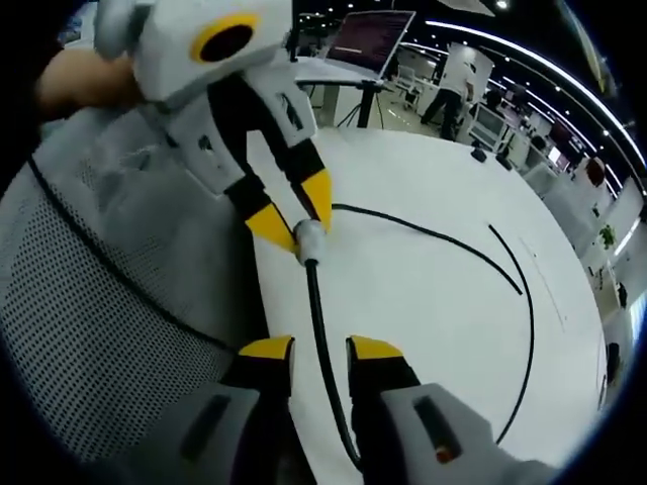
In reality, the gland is 1.8 cm wide.
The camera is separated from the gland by 13.3 cm.
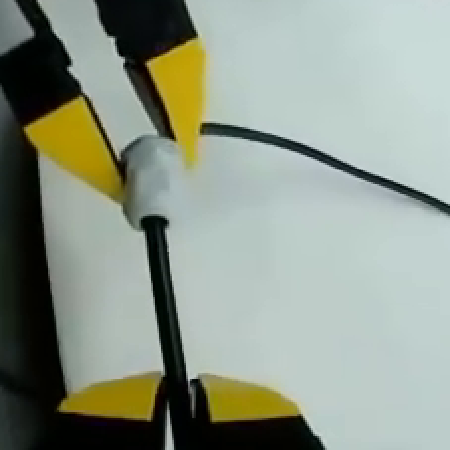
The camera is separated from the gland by 13.0 cm.
